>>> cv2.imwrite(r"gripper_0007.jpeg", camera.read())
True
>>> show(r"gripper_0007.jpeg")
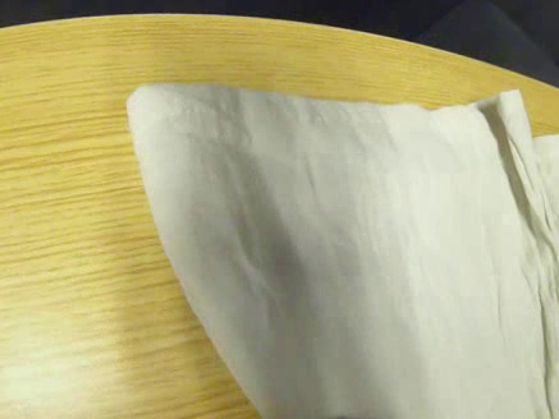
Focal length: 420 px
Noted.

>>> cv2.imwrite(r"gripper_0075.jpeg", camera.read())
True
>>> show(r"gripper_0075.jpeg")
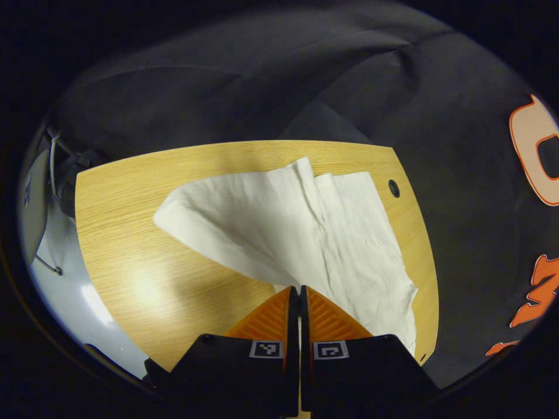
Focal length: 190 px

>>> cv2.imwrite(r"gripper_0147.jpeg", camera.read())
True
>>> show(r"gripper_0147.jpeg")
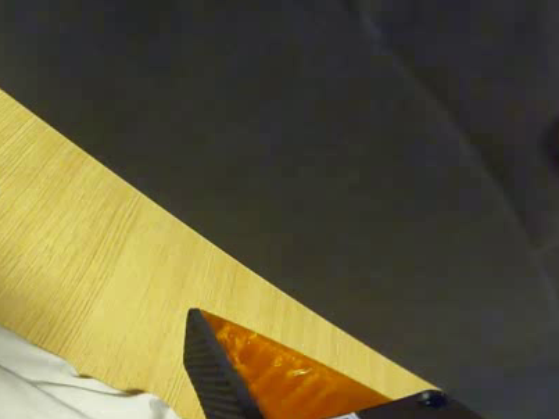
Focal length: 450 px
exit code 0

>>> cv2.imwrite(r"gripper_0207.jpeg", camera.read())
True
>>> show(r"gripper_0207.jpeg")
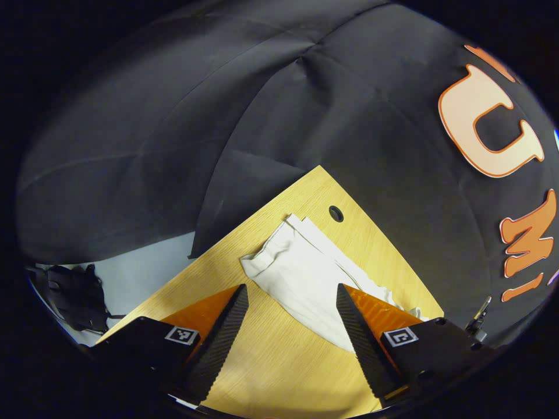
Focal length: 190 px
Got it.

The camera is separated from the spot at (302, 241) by 37.7 cm.
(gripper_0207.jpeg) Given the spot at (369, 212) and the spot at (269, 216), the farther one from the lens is the spot at (369, 212).
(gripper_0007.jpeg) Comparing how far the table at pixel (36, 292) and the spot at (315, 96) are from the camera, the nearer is the table at pixel (36, 292).
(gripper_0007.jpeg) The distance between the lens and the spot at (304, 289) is 16.1 cm.
